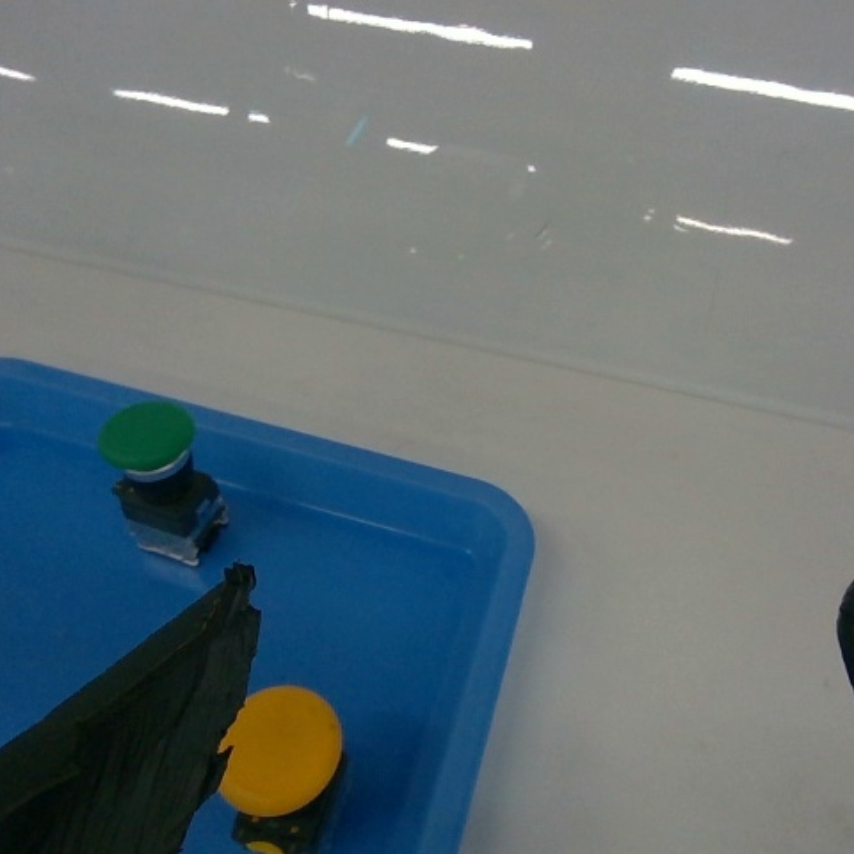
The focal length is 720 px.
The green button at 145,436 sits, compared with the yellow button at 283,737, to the left in the photo.
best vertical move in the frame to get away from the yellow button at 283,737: up
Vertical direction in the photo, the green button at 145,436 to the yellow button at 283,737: down.
